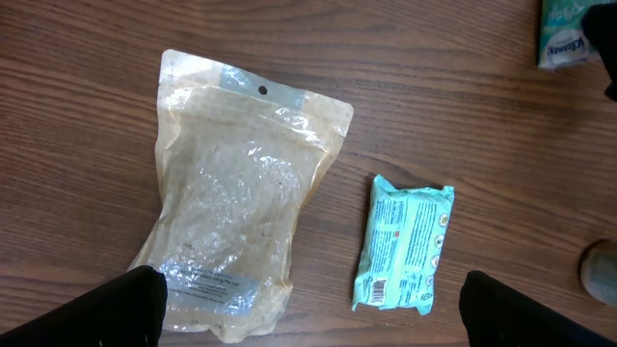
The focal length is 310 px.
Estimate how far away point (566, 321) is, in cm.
6.4
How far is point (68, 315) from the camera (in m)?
0.063
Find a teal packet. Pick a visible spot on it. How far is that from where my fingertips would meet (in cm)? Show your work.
Where the fingertips would meet: at (306, 285), depth ≈ 9.5 cm
Teal packet: at (410, 211), depth ≈ 27.5 cm
Forward = object depth − fingertip depth = 27.5 − 9.5 = 18.0 cm
Right of the fingertips ≈ 9.0 cm
Down from the fingertips ≈ -0.1 cm
Straight-line distance = √(forward² + right² + down²) = √(18.0² + 9.0² + (-0.1)²) = 20.1 cm
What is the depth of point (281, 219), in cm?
25.5
